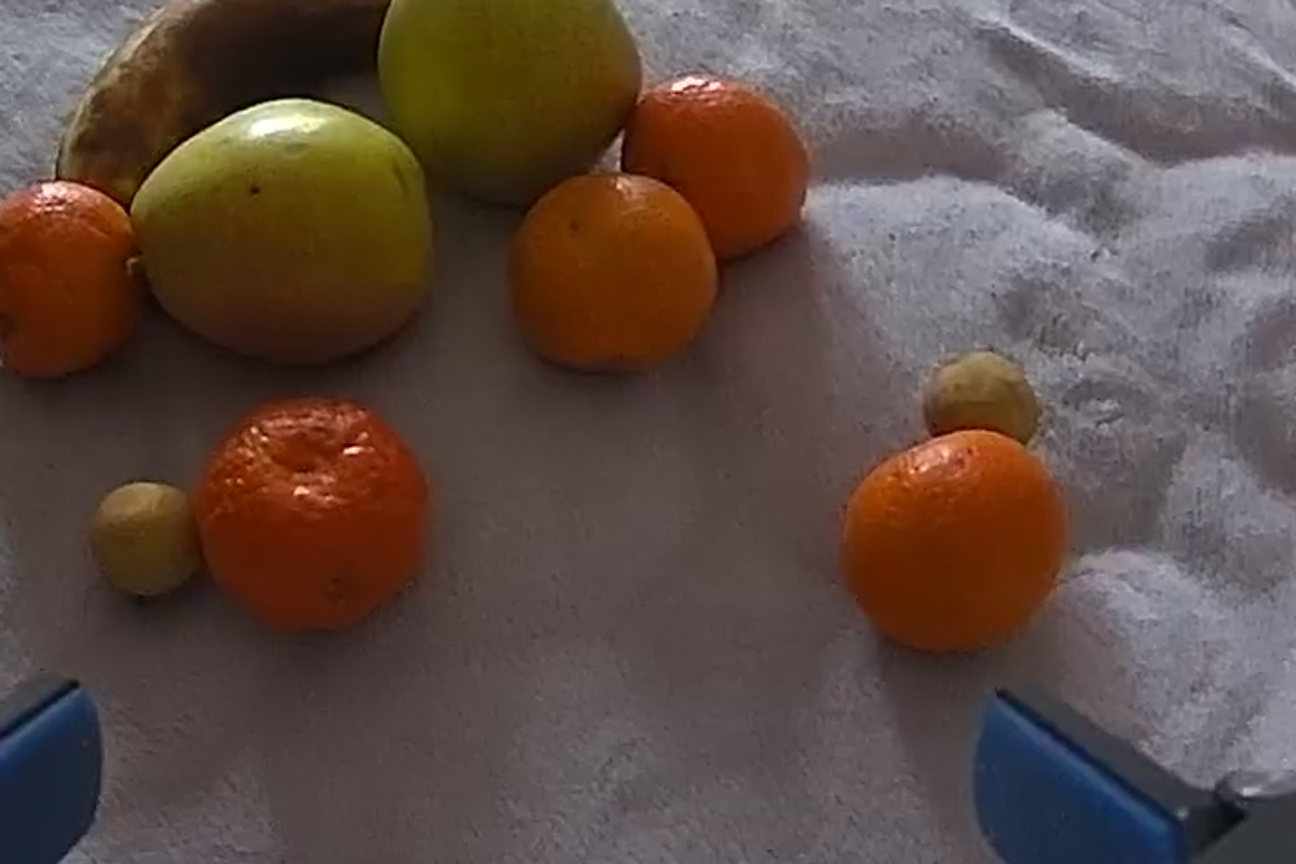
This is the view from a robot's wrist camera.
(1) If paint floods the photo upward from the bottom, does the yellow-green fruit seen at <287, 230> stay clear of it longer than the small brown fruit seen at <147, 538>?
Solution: yes
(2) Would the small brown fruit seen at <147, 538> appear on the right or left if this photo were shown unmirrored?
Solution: left
